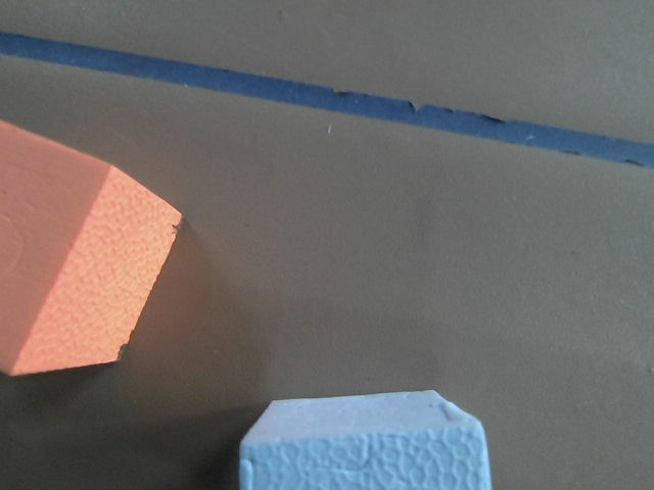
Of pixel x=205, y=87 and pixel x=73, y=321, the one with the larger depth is pixel x=205, y=87.
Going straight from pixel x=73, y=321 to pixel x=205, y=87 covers 0.106 m.
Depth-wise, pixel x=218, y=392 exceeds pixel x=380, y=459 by 0.062 m.
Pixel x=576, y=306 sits 0.178 m from the camera.
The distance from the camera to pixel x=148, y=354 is 0.177 m.
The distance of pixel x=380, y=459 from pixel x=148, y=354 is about 0.102 m.
